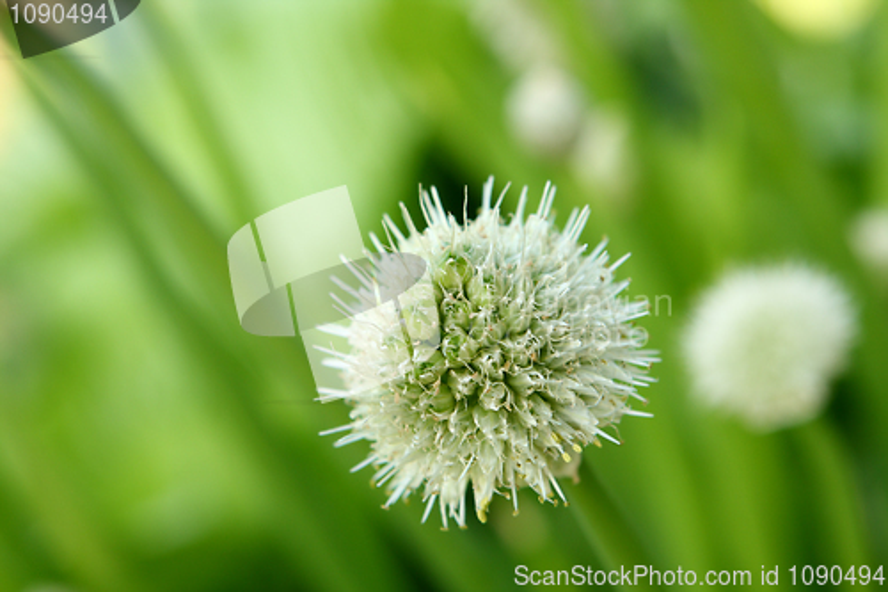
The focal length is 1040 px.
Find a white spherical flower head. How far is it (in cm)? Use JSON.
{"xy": [496, 358], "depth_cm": 14.4}
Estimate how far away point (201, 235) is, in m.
0.182
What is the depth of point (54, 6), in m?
0.174
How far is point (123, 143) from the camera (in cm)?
17.6
